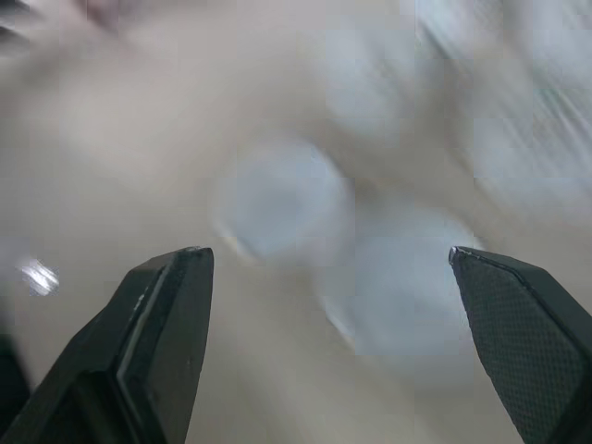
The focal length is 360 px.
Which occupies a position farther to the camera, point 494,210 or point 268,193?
point 268,193

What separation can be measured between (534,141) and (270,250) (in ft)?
0.446

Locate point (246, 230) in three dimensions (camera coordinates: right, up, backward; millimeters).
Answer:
(-27, -4, -193)

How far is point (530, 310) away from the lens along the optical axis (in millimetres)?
67

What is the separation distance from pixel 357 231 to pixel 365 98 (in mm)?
96

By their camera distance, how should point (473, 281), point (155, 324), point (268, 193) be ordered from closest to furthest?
point (155, 324) → point (473, 281) → point (268, 193)

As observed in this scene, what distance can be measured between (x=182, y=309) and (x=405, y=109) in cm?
18.1

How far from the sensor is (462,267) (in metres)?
0.096

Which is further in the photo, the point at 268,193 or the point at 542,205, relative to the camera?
the point at 268,193

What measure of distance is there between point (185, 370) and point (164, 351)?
0.041ft

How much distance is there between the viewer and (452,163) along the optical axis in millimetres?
178

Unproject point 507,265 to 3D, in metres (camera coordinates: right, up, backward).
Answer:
(0.045, -0.009, -0.077)

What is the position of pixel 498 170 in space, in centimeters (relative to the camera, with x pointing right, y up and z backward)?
(9.3, 2.5, -16.7)

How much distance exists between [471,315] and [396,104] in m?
0.153

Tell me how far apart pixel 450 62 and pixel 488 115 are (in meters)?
0.053

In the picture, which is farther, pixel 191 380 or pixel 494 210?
pixel 494 210

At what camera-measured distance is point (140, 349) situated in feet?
0.187

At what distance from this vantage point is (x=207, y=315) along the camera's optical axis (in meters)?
0.093

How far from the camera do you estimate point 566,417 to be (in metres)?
0.059

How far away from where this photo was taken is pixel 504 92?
0.192 meters

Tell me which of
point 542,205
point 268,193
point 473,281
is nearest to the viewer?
point 473,281

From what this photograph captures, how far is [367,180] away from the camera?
18.8cm

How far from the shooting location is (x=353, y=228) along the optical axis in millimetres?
175
